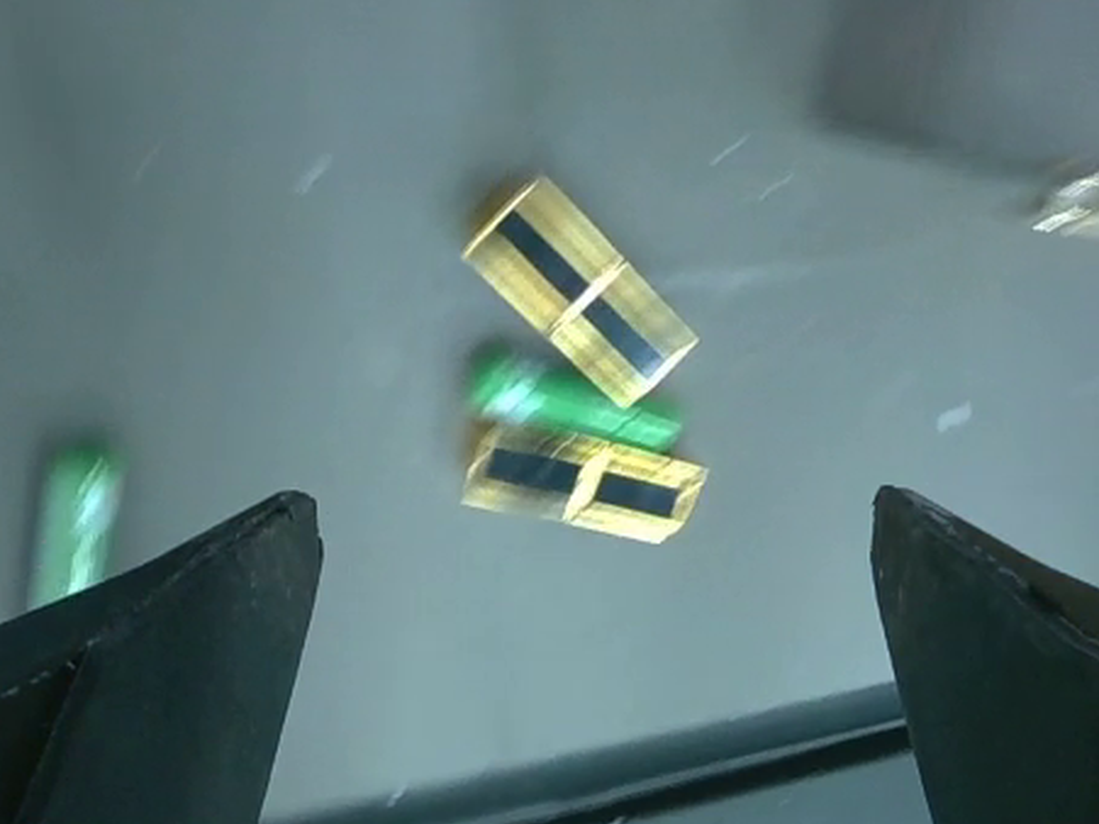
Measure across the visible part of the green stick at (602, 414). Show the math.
Physical size ≈ 7.0 cm
Opposite edges: (471, 376), (677, 437)
Size in pixels = √((677 - 471)² + (437 - 376)²) = 215 px
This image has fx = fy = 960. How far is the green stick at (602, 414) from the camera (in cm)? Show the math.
Distance = focal length × physical size / size in pixels = 960 × 7.0 / 215 = 31.3 cm
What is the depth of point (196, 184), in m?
0.267
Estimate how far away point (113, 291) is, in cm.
27.0
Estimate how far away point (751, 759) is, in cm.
39.9
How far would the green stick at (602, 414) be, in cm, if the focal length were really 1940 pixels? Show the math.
Distance = focal length × physical size / size in pixels = 1940 × 7.0 / 215 = 63.2 cm
